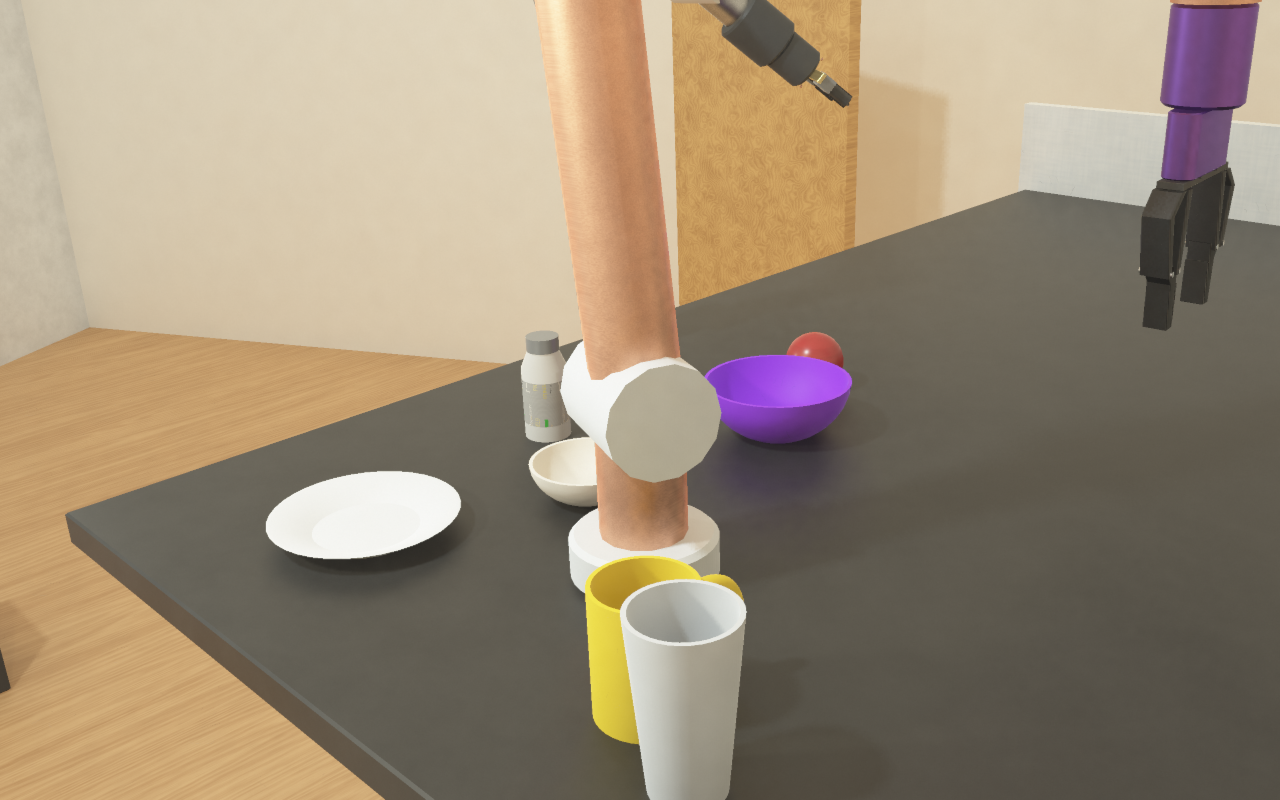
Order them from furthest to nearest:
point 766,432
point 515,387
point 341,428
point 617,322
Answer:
point 515,387
point 341,428
point 766,432
point 617,322

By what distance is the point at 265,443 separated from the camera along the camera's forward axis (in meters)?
3.24

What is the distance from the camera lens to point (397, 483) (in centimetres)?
104.3

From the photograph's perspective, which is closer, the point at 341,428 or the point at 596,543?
the point at 596,543

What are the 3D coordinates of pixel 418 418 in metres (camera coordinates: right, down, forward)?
(-0.214, 0.018, 1.209)

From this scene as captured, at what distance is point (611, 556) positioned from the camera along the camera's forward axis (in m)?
0.87

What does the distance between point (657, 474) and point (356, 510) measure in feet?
1.00

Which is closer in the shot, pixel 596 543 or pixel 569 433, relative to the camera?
pixel 596 543

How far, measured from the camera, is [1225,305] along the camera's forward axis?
1.44m

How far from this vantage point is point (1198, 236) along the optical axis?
1.04 m

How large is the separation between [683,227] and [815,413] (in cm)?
202.2

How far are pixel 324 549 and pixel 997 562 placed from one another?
50.3cm

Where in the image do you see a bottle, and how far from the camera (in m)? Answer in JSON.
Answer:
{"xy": [544, 388], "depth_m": 1.124}

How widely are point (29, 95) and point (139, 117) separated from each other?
375 millimetres

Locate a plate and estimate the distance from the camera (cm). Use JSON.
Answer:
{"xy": [363, 515], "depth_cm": 101.0}

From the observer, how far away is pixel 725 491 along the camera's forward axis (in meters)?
1.04

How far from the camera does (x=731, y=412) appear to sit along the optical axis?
1092mm

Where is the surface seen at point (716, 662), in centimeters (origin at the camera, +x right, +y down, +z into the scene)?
(3.9, 13.2, 63.1)

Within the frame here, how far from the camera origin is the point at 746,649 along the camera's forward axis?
2.682ft
